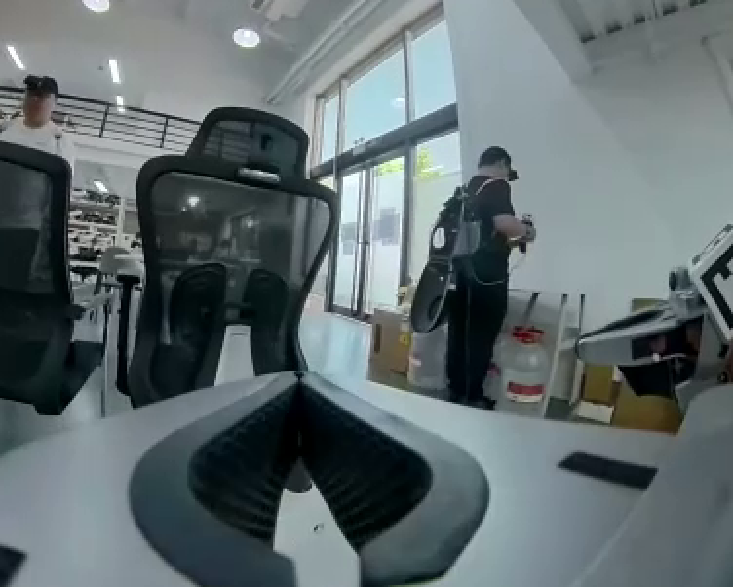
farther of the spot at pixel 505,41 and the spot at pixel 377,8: spot at pixel 377,8
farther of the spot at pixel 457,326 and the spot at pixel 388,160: spot at pixel 388,160
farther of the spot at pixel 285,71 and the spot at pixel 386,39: spot at pixel 285,71
